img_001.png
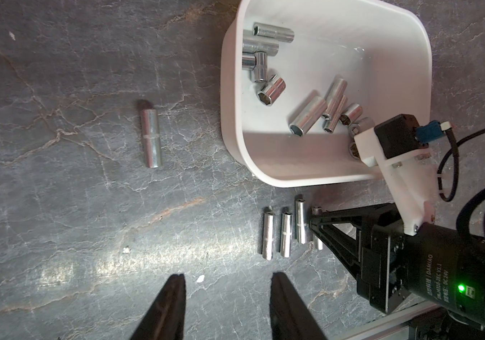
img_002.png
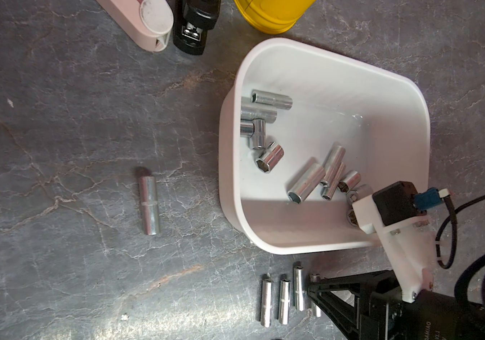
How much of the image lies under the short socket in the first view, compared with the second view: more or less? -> more
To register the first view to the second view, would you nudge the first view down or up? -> down
